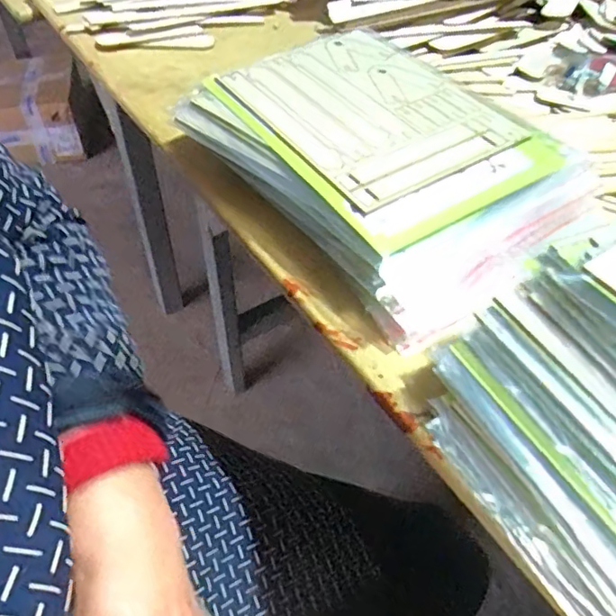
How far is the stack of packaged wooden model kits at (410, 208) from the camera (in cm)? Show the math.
Opposite edges: (212, 76), (458, 322)
True size ≈ 23.2 cm
Size in the image = √((458 - 212)² + (322 - 76)²) = 348 px
Focal length ≈ 540 px
Depth = focal length × true size / size in the image = 540 × 23.2 / 348 = 36.0 cm
